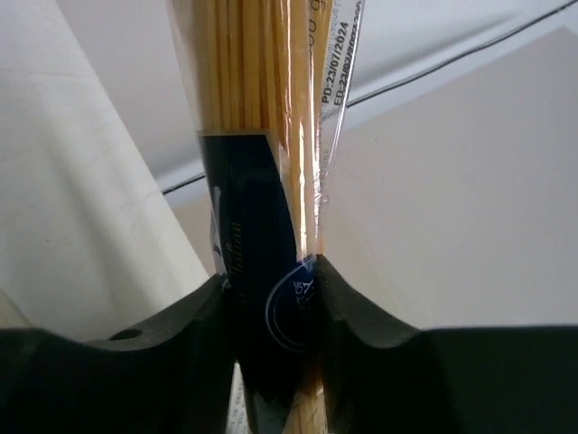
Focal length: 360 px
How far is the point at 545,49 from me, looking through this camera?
720 mm
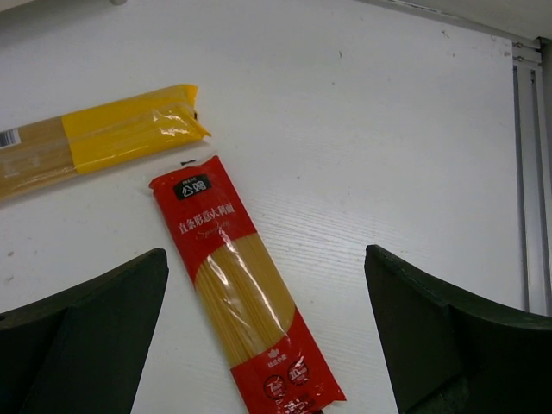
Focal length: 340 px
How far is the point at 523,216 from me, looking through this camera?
429 mm
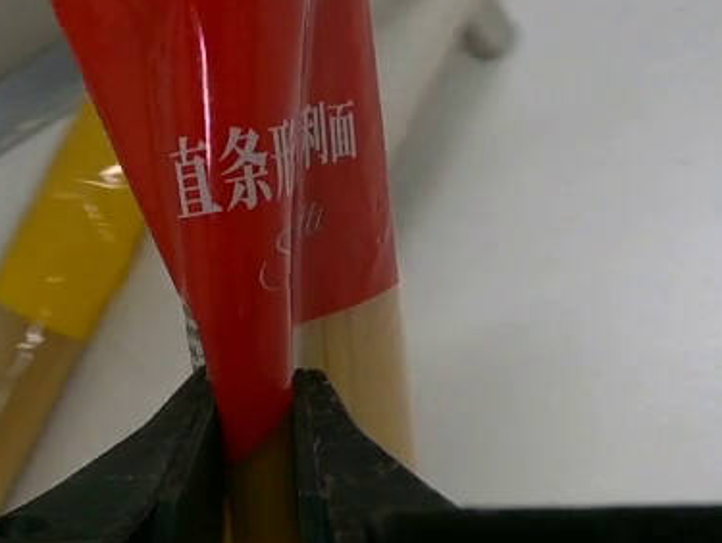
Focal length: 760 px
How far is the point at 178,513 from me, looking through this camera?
76 mm
